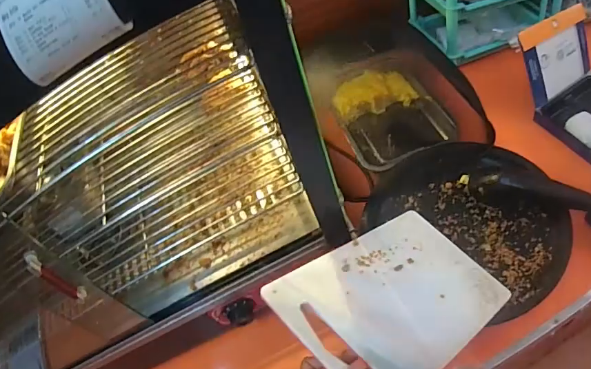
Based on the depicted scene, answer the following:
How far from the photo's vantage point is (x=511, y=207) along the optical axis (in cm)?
66.5

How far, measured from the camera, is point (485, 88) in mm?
845

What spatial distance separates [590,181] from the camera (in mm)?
654

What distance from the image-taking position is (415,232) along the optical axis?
62.4cm

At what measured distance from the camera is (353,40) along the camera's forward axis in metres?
0.94

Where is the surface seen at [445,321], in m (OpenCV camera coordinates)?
(0.186, 0.176, 0.494)

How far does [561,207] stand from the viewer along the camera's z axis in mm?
588

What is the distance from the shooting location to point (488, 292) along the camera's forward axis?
1.774 ft

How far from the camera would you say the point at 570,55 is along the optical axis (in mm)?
758

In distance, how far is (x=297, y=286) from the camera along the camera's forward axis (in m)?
0.50
